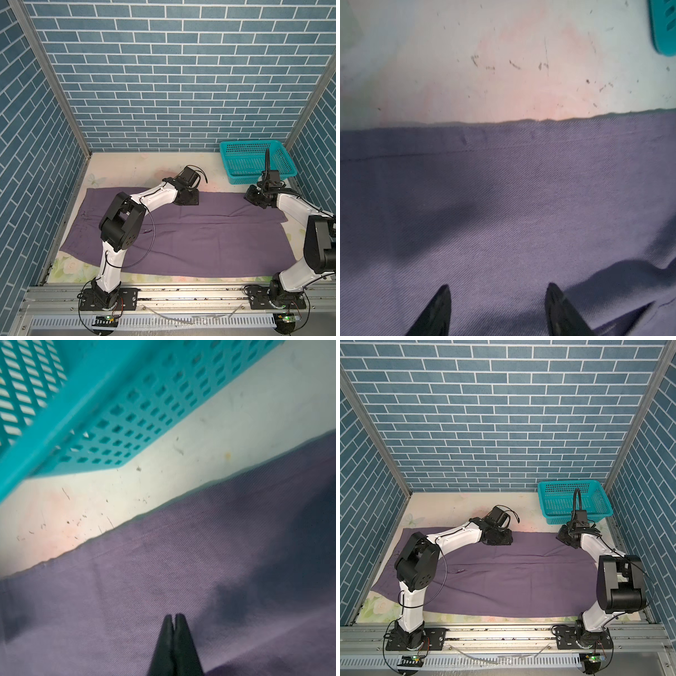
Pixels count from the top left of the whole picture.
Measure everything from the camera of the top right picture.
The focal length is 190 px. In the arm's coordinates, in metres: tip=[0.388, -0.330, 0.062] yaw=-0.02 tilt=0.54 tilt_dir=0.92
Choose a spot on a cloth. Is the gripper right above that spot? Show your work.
Cloth: at (497, 203)
Spot straight below the gripper: (474, 254)
Offset right in the image ≈ 0.017 m
Offset up in the image ≈ 0.034 m
Image right, in the arm's axes = (cos(yaw), sin(yaw)) = (cos(-0.02), sin(-0.02)) = (1.000, -0.020)
Image up, in the arm's axes = (-sin(yaw), cos(yaw)) = (0.020, 1.000)
Move = offset right · image right + offset up · image up = 0.017 · (1.000, -0.020) + 0.034 · (0.020, 1.000) = (0.018, 0.034) m
Goal = tip + move = (0.388, -0.330) + (0.018, 0.034) = (0.406, -0.296) m
Length of the move = √(0.018² + 0.034²) = 0.038 m
Lined up (within 0.02 m)? 0.038 ≥ 0.02, so no
